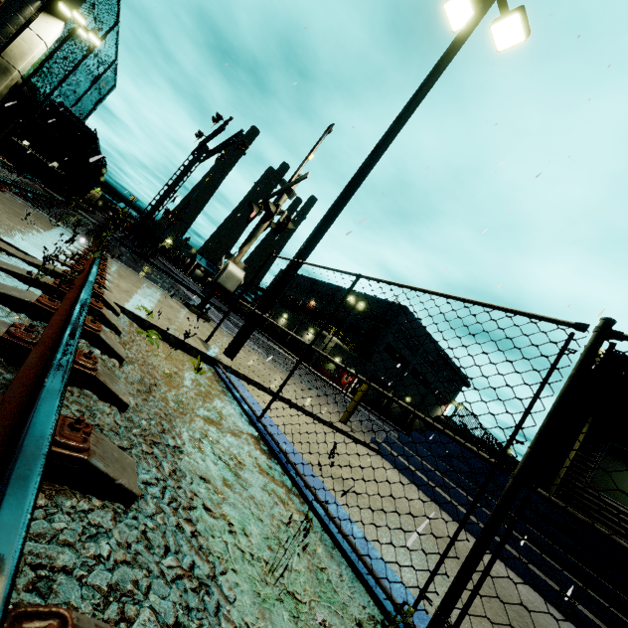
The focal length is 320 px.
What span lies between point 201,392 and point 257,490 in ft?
4.98

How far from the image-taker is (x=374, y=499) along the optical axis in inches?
150

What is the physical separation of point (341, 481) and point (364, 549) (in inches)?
49.3

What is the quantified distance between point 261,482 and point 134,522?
1295 mm

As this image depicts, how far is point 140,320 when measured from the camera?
4208mm

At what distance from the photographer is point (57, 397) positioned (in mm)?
1038

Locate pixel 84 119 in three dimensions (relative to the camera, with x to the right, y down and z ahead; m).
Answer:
(-28.71, -24.36, 39.86)

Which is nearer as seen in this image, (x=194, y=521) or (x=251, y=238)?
(x=194, y=521)

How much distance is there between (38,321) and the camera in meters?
2.20

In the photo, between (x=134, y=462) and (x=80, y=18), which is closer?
(x=134, y=462)

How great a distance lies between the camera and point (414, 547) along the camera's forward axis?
10.5 feet

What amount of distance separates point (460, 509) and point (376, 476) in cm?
239

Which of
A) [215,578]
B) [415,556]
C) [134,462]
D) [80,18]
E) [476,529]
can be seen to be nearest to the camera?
[215,578]

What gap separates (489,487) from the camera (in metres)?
7.26

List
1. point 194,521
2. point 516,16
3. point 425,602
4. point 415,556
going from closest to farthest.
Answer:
1. point 194,521
2. point 425,602
3. point 415,556
4. point 516,16

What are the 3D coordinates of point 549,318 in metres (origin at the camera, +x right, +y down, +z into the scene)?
(1.60, 0.03, 2.16)

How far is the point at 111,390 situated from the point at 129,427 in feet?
0.79

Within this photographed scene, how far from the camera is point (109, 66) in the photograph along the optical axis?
111ft

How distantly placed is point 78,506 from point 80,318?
1167 mm

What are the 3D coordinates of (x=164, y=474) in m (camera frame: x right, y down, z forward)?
(-0.79, 0.84, 1.68)

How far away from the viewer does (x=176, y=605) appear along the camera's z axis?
106 cm

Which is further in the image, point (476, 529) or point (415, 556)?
point (476, 529)

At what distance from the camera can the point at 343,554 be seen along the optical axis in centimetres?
218
